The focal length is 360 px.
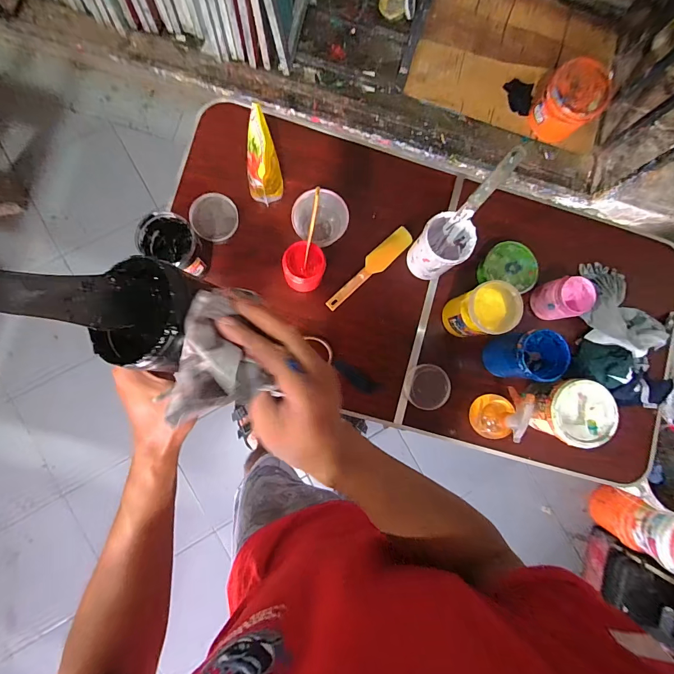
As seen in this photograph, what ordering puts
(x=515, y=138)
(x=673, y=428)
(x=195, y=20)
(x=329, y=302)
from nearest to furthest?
(x=329, y=302)
(x=673, y=428)
(x=195, y=20)
(x=515, y=138)

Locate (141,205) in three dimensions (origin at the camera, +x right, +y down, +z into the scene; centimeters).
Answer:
(-79.9, -53.6, 147.6)

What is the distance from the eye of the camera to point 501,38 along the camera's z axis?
4.849 ft

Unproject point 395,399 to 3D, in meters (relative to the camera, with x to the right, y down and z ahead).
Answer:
(0.127, 0.136, 0.785)

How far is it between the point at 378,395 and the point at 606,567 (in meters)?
1.287

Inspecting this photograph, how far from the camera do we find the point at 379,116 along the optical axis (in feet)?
4.674

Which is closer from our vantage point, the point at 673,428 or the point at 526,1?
the point at 673,428

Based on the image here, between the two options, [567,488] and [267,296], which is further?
[567,488]

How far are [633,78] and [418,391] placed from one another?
5.515 ft

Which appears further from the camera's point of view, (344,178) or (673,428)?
(673,428)

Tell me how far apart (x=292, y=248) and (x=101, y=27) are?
1.406 meters

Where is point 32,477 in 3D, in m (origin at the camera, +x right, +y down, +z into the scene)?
(-1.105, 0.510, 1.316)

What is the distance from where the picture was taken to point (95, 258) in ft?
4.904

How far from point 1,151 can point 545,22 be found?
7.410 feet

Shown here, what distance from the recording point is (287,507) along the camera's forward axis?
683 mm

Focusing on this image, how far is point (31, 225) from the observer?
1.391 m

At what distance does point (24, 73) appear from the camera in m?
1.406

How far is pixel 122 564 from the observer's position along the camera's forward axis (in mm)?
331

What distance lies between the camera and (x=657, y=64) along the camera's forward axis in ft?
4.494

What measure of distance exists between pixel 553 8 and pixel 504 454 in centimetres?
189.2

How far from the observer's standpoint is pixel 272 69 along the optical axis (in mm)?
1385

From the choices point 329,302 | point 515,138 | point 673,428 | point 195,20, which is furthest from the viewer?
point 515,138

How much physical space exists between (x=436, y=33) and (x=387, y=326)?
4.724 ft
